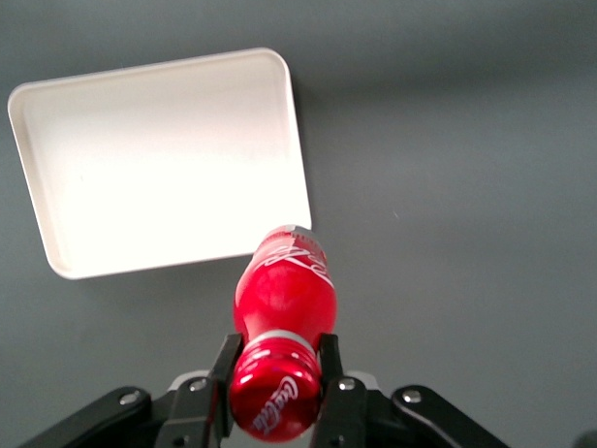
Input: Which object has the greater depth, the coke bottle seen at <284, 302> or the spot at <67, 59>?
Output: It would be the spot at <67, 59>.
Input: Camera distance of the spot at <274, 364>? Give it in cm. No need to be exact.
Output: Depth: 12 centimetres.
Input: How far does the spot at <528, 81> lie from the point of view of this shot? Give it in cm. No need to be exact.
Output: Around 52 centimetres.
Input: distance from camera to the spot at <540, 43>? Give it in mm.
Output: Roughly 511 millimetres.
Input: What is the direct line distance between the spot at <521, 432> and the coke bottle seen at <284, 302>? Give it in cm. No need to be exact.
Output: Around 66 centimetres, point to point.
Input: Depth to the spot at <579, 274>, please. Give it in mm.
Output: The depth is 567 millimetres.
